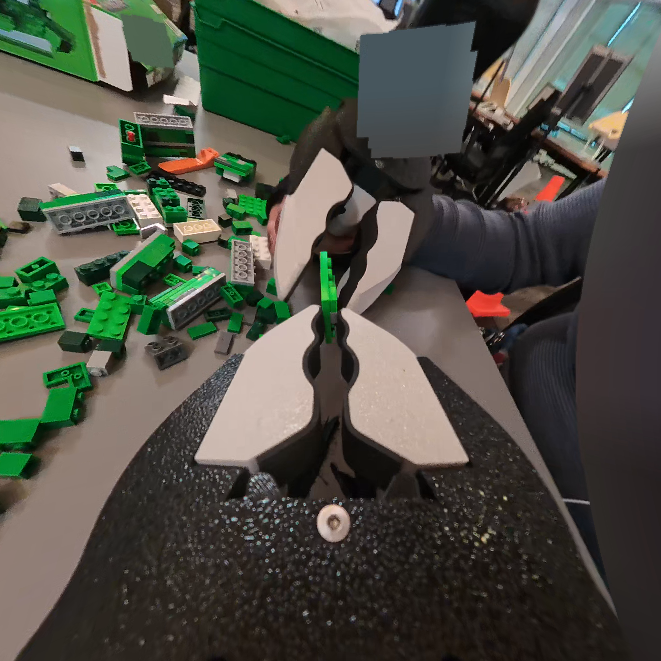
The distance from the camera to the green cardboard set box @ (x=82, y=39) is 31.0 centimetres.
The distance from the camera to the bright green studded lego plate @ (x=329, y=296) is 11.7 centimetres.
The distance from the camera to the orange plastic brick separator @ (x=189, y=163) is 29.1 centimetres.
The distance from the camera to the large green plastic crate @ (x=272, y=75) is 37.5 centimetres.
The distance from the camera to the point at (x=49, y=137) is 25.0 centimetres.
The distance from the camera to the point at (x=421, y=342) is 24.9 centimetres.
